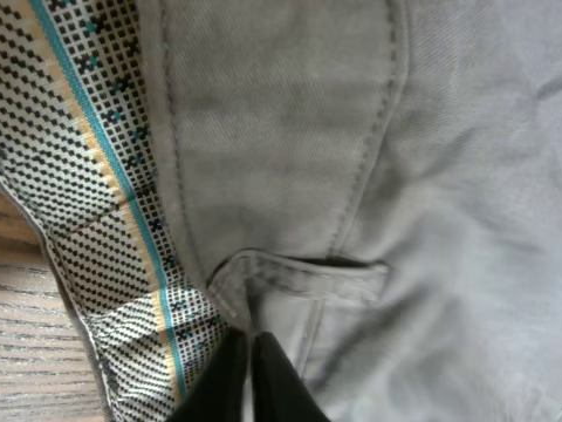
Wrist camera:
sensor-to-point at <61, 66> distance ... 6.6 cm
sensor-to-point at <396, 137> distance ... 11.4 cm
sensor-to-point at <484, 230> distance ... 15.5 cm
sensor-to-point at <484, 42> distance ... 11.2 cm
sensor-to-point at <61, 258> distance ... 8.1 cm
